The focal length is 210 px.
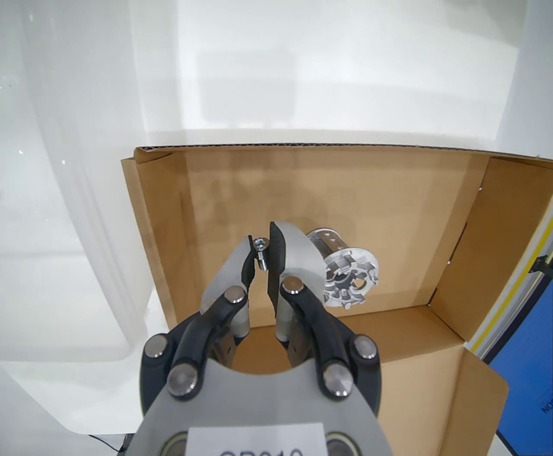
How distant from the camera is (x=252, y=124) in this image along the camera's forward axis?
0.522ft

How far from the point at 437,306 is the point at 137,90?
0.401 m

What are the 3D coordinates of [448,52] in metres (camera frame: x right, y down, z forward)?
(0.150, -0.149, 0.153)

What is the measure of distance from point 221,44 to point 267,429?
0.644ft

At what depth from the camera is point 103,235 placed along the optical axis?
0.180 m

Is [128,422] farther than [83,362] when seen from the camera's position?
Yes

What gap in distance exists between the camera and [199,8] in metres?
0.122

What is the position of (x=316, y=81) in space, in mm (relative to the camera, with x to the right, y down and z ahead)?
(34, -112, 152)

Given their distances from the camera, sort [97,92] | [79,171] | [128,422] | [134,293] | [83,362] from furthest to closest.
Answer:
[128,422] → [83,362] → [134,293] → [79,171] → [97,92]

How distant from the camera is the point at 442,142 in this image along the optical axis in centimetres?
18.7

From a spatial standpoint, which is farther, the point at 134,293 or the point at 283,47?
the point at 134,293

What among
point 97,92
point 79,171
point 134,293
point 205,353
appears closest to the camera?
point 205,353

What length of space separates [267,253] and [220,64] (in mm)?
135

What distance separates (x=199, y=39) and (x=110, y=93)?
73mm

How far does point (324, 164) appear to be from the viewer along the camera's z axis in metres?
0.178

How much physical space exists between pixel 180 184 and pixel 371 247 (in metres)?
0.204

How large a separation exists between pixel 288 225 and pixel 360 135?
0.120 metres

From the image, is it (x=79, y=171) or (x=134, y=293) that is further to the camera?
(x=134, y=293)

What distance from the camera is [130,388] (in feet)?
0.916

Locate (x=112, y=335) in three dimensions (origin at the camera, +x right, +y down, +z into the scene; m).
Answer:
(-0.184, 0.124, 0.232)

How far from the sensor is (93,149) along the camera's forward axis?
5.91 inches

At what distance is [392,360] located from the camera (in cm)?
22.6

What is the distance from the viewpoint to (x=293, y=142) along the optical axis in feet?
0.555
